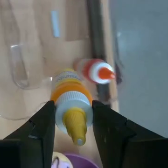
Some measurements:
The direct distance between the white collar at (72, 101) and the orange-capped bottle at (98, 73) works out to 0.105 m.
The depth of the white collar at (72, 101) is 0.098 m.
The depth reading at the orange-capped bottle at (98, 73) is 0.197 m.
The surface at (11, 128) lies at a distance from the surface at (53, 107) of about 0.229 m.
